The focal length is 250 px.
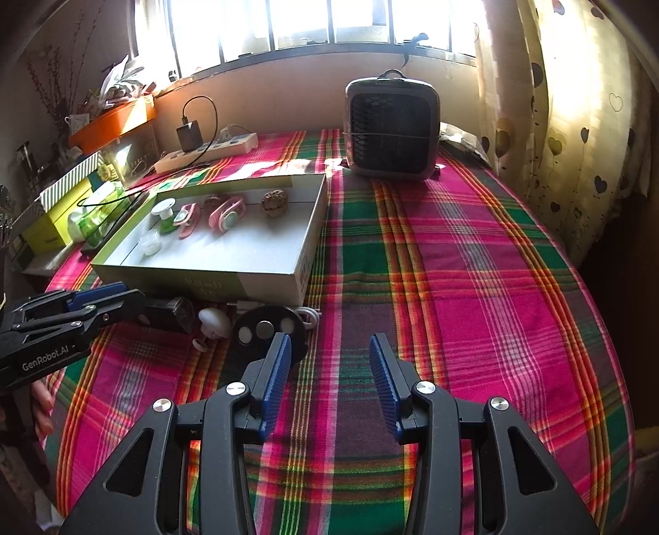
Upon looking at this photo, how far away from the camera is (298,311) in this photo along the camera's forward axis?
163 millimetres

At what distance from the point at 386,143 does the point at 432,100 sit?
0.255 ft

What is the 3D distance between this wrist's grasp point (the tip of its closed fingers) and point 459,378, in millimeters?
82

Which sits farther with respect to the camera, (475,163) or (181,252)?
(475,163)

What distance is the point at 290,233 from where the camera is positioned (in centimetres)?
23.4

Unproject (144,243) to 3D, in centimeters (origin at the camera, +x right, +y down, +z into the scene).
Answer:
(-20.1, -3.6, 22.4)

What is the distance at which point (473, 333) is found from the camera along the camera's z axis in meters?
0.15

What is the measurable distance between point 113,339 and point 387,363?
0.750 feet

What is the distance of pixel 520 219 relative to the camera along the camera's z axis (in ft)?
0.78

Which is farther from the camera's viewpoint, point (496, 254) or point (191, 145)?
point (191, 145)

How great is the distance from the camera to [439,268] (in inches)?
7.59

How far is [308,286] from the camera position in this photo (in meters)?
0.19

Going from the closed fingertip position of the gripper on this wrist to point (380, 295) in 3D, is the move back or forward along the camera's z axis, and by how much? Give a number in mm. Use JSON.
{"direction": "forward", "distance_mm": 50}

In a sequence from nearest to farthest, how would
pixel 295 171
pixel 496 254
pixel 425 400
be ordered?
1. pixel 425 400
2. pixel 496 254
3. pixel 295 171

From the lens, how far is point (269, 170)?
1.163 ft

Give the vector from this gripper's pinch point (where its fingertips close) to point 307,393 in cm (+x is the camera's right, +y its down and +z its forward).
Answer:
(-1.2, 3.1, 0.5)

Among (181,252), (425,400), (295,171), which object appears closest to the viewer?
(425,400)

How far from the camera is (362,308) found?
173 millimetres

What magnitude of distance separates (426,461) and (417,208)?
25.2 cm

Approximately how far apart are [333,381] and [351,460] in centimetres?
4.8

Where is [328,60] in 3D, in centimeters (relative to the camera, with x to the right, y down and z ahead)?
(0.2, -48.3, 41.6)

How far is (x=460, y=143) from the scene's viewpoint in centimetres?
35.1

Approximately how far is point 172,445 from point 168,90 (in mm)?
807

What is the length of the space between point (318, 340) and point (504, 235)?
219 mm

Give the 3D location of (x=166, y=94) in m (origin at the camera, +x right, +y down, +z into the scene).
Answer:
(-0.450, -0.509, 0.461)

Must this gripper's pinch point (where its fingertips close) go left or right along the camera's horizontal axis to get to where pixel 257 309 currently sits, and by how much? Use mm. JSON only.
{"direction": "left", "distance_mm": 44}
